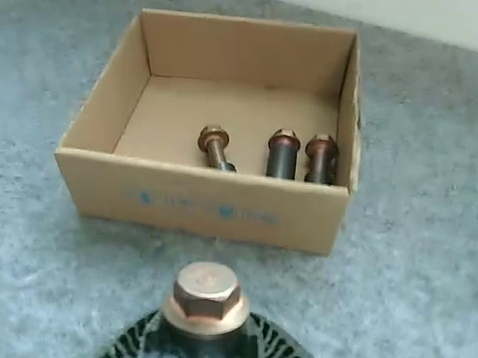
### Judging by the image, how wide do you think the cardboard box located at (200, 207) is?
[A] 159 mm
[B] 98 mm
A

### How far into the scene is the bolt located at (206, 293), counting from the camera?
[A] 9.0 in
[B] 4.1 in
B

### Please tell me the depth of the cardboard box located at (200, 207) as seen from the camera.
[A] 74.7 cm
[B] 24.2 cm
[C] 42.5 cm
B

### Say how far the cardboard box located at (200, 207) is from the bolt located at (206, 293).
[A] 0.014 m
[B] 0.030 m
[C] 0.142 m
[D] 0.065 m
C

